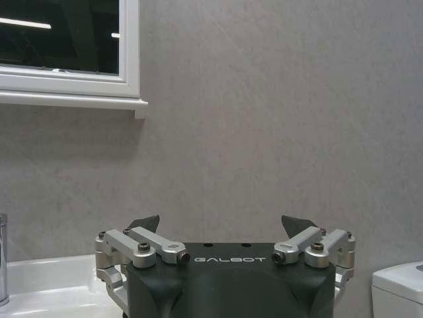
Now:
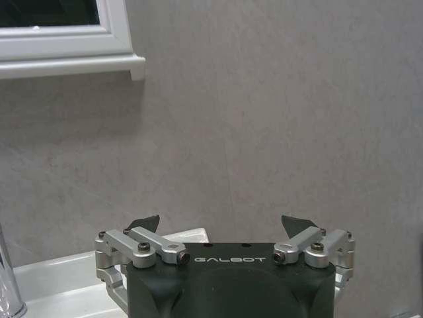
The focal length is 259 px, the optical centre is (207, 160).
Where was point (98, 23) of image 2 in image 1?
[117, 74]
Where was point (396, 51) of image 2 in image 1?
[345, 121]
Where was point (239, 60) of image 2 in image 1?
[221, 113]
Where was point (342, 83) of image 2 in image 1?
[302, 140]
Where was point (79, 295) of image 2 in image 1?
[58, 293]
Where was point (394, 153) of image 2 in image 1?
[345, 202]
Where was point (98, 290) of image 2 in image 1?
[75, 291]
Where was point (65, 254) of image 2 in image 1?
[52, 256]
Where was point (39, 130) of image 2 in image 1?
[54, 147]
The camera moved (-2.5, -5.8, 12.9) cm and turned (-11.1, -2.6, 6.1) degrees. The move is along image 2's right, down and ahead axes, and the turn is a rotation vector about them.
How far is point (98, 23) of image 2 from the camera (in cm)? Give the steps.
In image 1: (117, 74)
Lens distortion: small
Without the rotation = (117, 74) rotated by (11.1, 2.6, -6.1) degrees = (111, 26)
Disparity in x = 111 - 98 = 13 px
Pixels from centre = 111 - 207 = -96 px
Depth = (focal length · move right - pixels from centre · move ahead) / disparity = (259 · (-2.5) - (-96) · 12.9) / 13 = (-647.5 - (-1238.4)) / 13 = 590.9 / 13 = 45.5 cm
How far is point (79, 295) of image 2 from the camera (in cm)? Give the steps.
In image 1: (58, 293)
Lens distortion: small
Without the rotation = (58, 293) rotated by (11.1, 2.6, -6.1) degrees = (95, 245)
Disparity in y = 245 - 295 = -50 px
Pixels from centre = 245 - 160 = 85 px
Depth = (focal length · move down - pixels from centre · move ahead) / disparity = (259 · (-5.8) - 85 · 12.9) / (-50) = (-1502.2 - 1096.5) / (-50) = -2598.7 / (-50) = 52.0 cm
